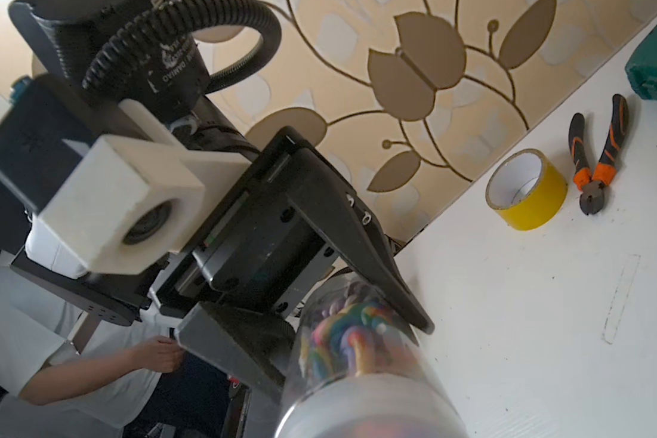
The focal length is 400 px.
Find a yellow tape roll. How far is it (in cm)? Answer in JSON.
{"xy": [530, 197], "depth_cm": 48.7}
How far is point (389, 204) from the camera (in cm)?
77.2
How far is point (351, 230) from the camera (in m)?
0.166
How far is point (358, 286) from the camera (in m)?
0.161
